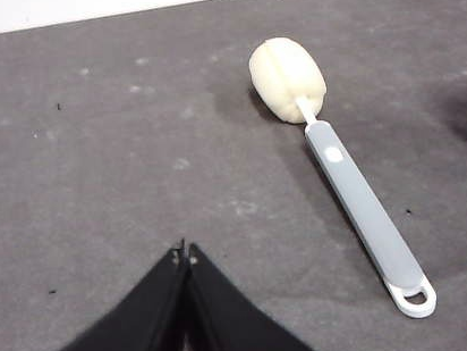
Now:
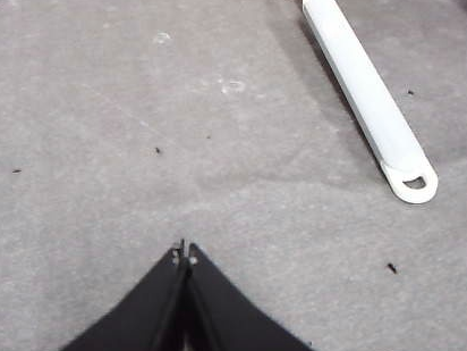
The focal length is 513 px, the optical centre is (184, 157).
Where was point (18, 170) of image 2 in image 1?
[54, 292]
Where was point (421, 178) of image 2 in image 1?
[421, 294]
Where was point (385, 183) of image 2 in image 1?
[389, 298]
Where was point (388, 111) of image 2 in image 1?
[386, 231]
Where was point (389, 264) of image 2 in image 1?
out of view
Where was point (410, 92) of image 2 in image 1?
[408, 211]
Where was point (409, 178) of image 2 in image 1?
[411, 294]
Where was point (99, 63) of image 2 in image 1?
[125, 189]
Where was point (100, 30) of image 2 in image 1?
[126, 158]
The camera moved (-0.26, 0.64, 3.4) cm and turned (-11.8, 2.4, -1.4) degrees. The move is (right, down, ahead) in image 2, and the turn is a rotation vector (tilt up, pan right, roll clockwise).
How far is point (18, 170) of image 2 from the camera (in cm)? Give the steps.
Same point in image 1: (54, 292)
Lens distortion: small
With the camera's turn undone = (54, 292) rotated by (11.8, -2.4, 1.4) degrees = (33, 181)
Shift in x = 33 - 18 = 15 px
Pixels from centre = 33 - 184 = -151 px
Depth = (focal length * move right - pixels from centre * move ahead) / shift = (513 * (-0.26) - (-151) * 3.4) / 15 = (-133.38 - (-513.4)) / 15 = 380.02 / 15 = 25.3 cm
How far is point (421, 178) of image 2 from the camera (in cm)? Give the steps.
Same point in image 1: (421, 294)
Lens distortion: small
With the camera's turn undone = (421, 294) rotated by (11.8, -2.4, 1.4) degrees = (386, 189)
Shift in x = 386 - 421 = -35 px
Pixels from centre = 386 - 184 = 202 px
Depth = (focal length * move right - pixels from centre * move ahead) / shift = (513 * (-0.26) - 202 * 3.4) / (-35) = (-133.38 - 686.8) / (-35) = -820.18 / (-35) = 23.4 cm
